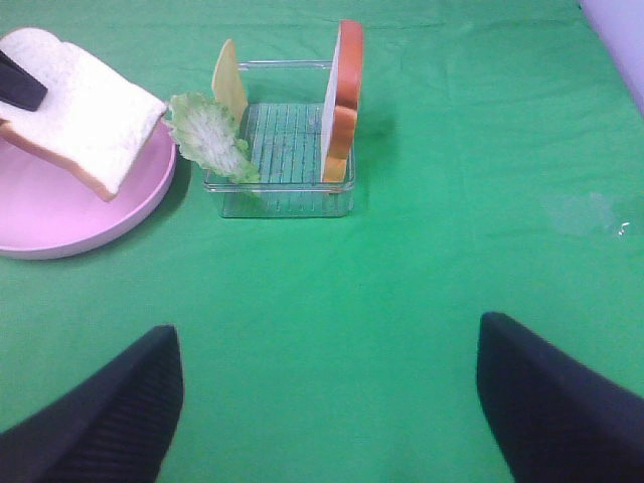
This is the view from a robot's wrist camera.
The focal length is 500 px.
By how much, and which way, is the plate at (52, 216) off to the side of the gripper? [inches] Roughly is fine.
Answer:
left: 9 inches
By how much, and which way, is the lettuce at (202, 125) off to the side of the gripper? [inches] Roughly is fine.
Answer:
left: 4 inches
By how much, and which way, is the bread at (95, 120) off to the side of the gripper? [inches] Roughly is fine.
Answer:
left: 7 inches
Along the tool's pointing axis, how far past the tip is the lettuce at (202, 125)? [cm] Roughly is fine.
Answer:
around 35 centimetres
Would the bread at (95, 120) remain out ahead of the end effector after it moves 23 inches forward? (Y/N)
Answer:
N
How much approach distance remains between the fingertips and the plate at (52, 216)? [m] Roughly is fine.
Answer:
around 0.34 metres
